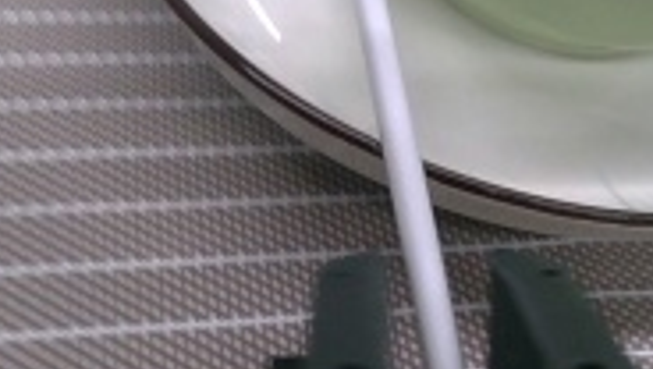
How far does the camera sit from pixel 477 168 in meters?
0.148

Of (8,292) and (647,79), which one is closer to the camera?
(8,292)

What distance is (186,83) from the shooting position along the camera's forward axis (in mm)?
165

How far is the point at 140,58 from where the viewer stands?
168 mm

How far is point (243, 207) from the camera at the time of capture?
14.8 centimetres

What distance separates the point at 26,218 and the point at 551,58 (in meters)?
0.111

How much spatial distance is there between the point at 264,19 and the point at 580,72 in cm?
6.8

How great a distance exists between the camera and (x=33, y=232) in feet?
0.457

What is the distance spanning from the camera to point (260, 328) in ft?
0.434

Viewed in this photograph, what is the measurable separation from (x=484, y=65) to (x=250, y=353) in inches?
3.16

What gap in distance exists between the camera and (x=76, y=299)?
132 millimetres

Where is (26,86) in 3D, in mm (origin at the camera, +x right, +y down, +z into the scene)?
(-60, -19, 160)

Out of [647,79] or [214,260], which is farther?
[647,79]

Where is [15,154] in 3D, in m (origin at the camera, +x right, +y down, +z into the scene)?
(-0.058, -0.005, 0.149)

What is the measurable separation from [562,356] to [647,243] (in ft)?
0.285

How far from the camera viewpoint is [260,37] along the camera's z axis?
161 mm

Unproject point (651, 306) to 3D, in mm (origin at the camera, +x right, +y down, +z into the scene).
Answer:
(63, 24, 144)

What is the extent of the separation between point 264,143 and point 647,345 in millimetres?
84

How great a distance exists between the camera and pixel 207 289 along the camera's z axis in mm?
136

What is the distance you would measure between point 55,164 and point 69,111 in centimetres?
1.3
